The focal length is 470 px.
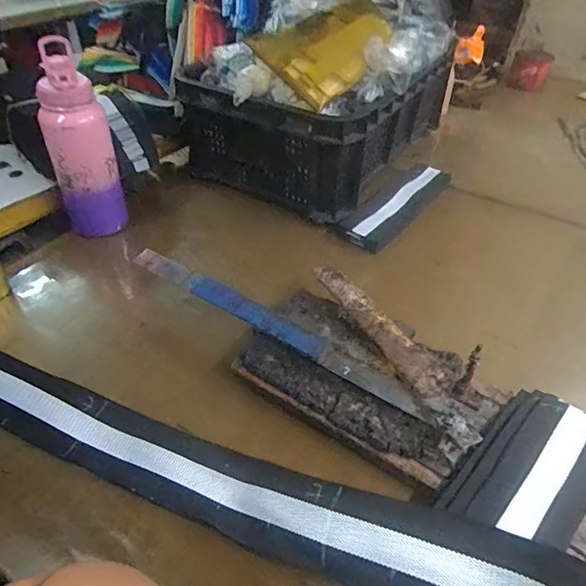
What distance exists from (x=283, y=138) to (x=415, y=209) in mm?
265

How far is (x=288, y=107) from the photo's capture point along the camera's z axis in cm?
75.1

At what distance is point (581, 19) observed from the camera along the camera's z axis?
4.791ft

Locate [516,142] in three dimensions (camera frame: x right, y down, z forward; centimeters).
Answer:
(53.2, -35.8, 112.6)

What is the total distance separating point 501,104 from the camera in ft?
4.40

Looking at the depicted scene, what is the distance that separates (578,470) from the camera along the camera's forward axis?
0.43m

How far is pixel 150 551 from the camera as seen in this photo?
0.42 metres

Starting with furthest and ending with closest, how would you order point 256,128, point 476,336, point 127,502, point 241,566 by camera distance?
point 256,128 → point 476,336 → point 127,502 → point 241,566

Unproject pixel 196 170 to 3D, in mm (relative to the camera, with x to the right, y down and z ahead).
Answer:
(-185, -235, 907)

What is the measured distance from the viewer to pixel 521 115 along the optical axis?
4.131 ft

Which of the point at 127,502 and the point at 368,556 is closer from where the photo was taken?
the point at 368,556

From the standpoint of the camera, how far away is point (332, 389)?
0.52 meters

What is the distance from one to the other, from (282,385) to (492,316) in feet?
1.12

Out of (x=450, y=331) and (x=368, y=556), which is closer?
(x=368, y=556)

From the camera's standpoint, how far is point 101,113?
28.03 inches

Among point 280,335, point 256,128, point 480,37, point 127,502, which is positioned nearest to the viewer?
point 127,502

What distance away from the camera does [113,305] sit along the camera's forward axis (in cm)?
75.5

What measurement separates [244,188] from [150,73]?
316mm

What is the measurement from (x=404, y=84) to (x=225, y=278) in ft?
1.43

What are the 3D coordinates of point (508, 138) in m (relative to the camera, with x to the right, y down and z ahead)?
(0.520, -0.373, 1.143)

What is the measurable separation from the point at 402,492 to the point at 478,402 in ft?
0.44

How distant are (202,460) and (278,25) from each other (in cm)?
71.6

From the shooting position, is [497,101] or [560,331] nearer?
[560,331]
